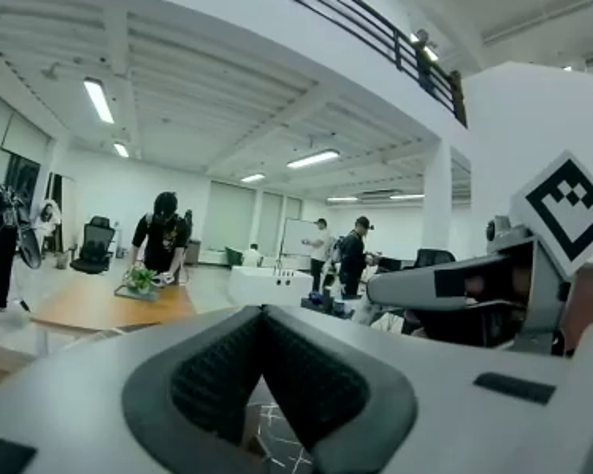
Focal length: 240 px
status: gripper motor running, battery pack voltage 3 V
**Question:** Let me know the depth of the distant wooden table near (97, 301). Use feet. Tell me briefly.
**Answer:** 4.4 ft, roughly.

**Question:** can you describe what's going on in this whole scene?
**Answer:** it's a big, bright indoor space with white walls and long ceiling lights, seen past a dark gripper up close. someone in dark clothes leans over a wooden table with a green plant on it, and other people are standing further back. there's also a railing up on an upper level and a black and white marker on the right.

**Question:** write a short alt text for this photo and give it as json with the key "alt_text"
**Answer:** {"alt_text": "wide-angle view past a dark gripper into a bright white room with people working and a wooden table"}

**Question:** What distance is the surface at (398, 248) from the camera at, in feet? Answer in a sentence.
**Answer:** Its depth is about 21.0 ft.

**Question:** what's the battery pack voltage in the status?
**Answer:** the battery pack voltage is 3 V.

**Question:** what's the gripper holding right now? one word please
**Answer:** nothing

